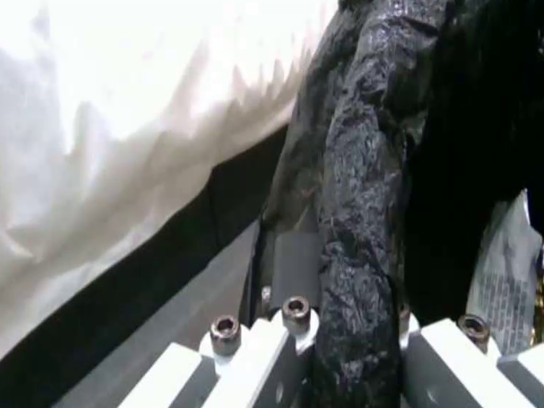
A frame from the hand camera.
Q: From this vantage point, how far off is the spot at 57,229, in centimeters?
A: about 30.4 centimeters
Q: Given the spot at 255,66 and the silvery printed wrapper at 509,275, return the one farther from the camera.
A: the spot at 255,66
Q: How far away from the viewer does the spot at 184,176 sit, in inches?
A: about 16.5 inches
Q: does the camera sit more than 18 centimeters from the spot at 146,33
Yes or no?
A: yes
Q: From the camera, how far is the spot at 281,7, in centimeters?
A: about 54.4 centimeters
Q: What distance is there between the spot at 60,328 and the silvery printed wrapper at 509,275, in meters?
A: about 0.395 meters
